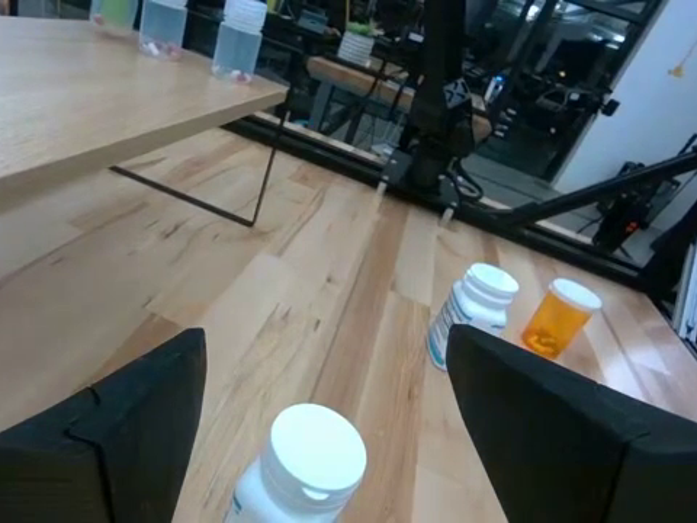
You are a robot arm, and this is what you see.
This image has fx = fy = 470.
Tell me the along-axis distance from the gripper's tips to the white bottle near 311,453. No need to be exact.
around 2 inches
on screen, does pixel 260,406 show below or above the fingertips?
below
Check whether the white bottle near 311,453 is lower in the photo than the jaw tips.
yes
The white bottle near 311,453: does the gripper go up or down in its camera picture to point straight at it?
down
